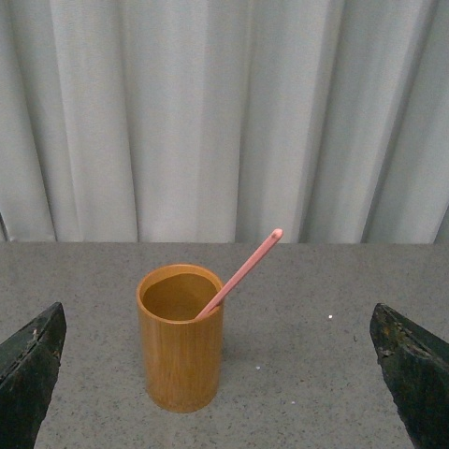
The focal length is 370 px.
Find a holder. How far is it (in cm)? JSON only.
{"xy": [180, 355], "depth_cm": 33.3}
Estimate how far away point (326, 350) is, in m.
0.444
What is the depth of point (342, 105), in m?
0.573
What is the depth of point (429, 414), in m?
0.079
